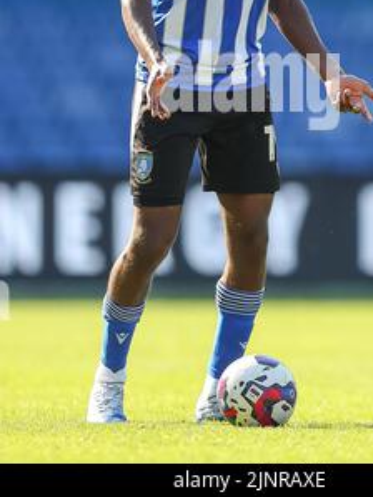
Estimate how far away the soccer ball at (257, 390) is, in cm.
1368.0
